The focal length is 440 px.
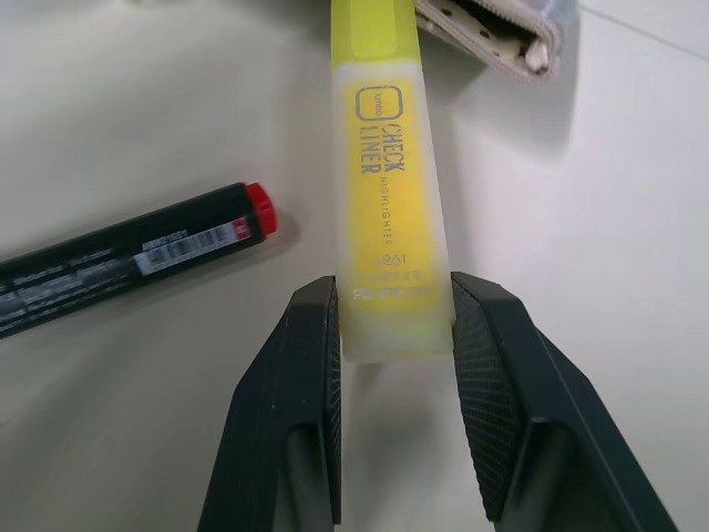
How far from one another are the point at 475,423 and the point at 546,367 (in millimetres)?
18

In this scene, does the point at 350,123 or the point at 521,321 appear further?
the point at 350,123

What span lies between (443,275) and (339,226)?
0.97 inches

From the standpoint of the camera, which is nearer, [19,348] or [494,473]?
[494,473]

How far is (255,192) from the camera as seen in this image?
4.98 inches

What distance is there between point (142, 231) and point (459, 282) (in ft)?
0.28

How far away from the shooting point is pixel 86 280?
11.5cm

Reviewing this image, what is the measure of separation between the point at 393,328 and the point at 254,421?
36 millimetres

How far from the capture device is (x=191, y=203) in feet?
0.41

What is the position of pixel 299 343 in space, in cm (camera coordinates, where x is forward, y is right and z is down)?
(7.0, -0.8, 1.2)

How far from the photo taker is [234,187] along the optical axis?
12.7 cm

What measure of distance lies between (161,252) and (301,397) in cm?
7.6

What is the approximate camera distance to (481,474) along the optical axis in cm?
7.3

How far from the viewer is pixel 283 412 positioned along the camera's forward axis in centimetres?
6.2

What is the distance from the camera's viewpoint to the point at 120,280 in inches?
4.63

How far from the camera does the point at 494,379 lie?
0.07m

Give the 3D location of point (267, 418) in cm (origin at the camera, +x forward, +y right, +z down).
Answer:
(6.1, -1.1, 2.1)

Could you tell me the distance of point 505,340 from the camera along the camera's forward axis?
0.220 feet

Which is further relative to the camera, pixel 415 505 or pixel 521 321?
pixel 415 505

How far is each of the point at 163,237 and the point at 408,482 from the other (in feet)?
0.29

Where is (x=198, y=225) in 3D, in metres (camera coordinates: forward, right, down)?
(0.121, -0.042, -0.011)
